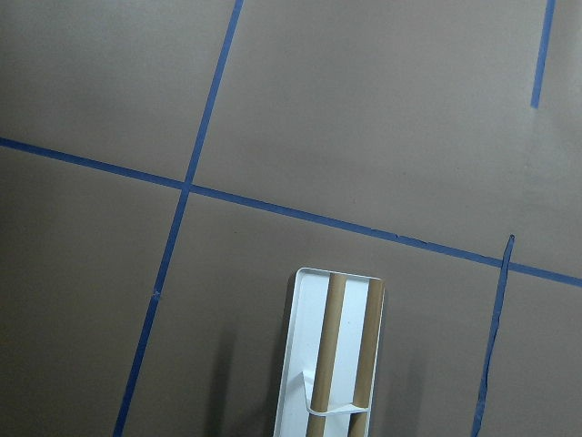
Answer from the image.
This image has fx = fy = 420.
The depth of the spot at pixel (537, 25) is 554 millimeters.
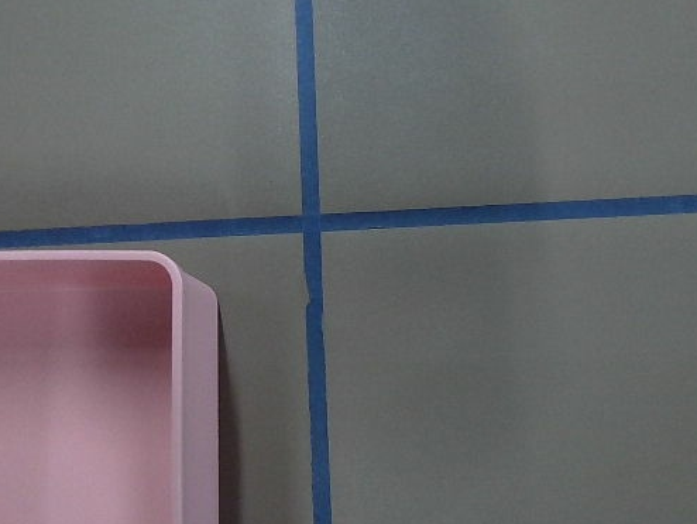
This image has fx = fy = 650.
The depth of the spot at pixel (302, 511) is 366 millimeters.
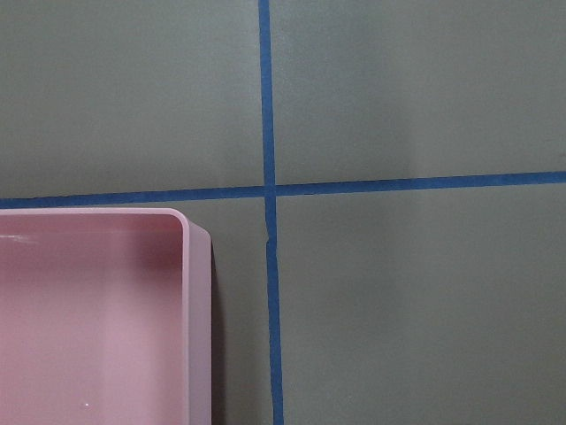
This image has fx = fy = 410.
The depth of the spot at pixel (27, 301) is 377 millimeters.
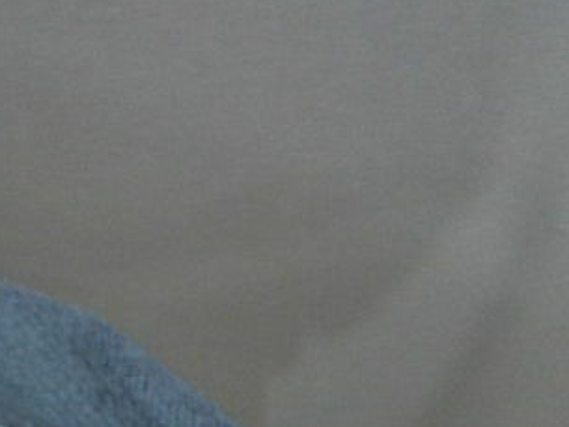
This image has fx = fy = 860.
The depth of the spot at pixel (178, 219) is 172 millimeters.
